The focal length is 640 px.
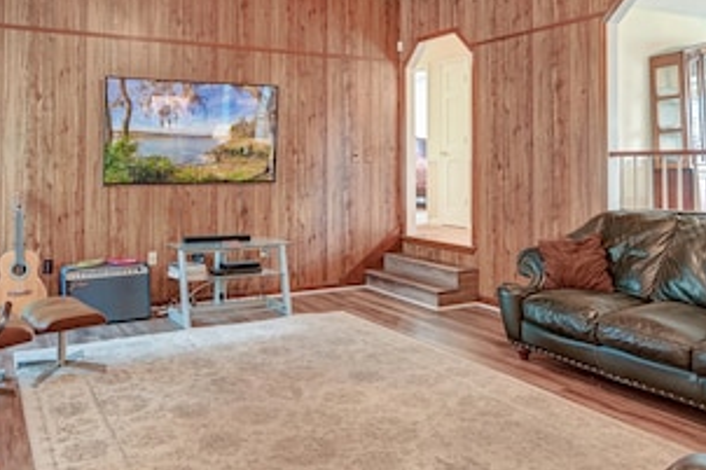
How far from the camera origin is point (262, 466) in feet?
9.37

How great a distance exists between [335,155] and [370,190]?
0.57m

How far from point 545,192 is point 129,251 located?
3606 mm

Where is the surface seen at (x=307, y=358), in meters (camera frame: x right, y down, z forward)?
(-0.32, 0.77, 4.31)

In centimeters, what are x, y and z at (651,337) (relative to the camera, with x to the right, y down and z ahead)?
(155, 51, 364)

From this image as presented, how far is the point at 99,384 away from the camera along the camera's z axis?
373cm

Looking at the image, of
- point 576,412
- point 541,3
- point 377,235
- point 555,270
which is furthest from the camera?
point 377,235

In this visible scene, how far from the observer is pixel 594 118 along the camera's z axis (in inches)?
202

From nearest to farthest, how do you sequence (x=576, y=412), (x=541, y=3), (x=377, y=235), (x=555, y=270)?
(x=576, y=412), (x=555, y=270), (x=541, y=3), (x=377, y=235)

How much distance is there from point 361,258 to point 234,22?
275 centimetres

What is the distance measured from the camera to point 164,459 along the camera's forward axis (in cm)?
289

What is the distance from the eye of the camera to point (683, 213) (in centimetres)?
442

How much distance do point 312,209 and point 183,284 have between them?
6.01 feet

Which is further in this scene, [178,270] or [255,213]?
[255,213]

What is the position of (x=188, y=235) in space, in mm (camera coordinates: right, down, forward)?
(-1510, -26, 5760)

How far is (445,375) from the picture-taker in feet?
13.3

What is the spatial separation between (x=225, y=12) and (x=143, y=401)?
3731mm

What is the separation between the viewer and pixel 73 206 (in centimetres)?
520

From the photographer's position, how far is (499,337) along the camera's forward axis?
5004mm

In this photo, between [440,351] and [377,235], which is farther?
[377,235]

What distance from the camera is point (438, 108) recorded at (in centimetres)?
809

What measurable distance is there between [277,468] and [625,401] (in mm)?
2019

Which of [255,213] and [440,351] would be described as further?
[255,213]
